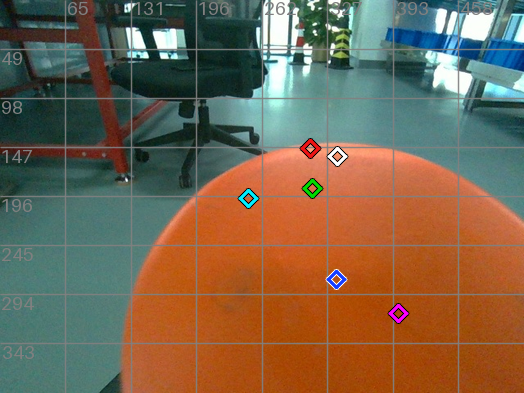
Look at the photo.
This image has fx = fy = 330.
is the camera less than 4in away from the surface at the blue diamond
yes
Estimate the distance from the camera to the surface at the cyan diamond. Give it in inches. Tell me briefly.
It's 3in away.
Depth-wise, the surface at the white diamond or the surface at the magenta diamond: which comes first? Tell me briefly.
Should be the surface at the magenta diamond.
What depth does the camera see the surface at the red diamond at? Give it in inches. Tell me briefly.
About 4in.
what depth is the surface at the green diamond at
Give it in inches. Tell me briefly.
That's 3in.
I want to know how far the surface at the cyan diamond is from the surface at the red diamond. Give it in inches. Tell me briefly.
Looks like 1in.
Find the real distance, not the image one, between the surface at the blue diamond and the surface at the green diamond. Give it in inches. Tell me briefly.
1in or so.
